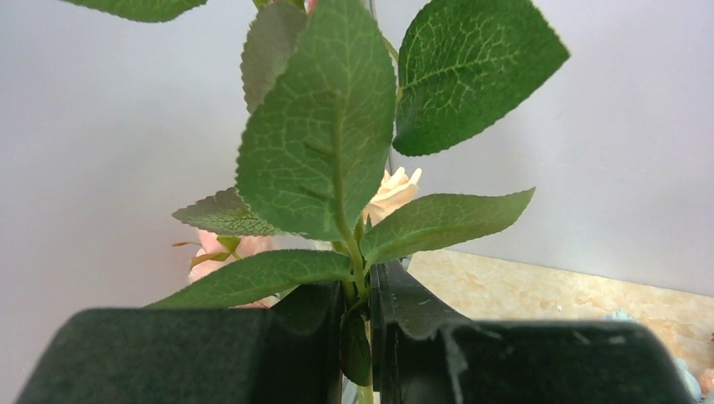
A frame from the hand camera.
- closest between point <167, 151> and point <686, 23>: point <167, 151>
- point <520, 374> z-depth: 3.1cm
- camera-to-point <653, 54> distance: 43.6cm
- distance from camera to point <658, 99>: 46.2cm
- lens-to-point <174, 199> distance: 26.8cm
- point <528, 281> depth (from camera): 69.1cm
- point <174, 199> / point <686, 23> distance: 56.4cm
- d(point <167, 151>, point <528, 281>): 65.5cm
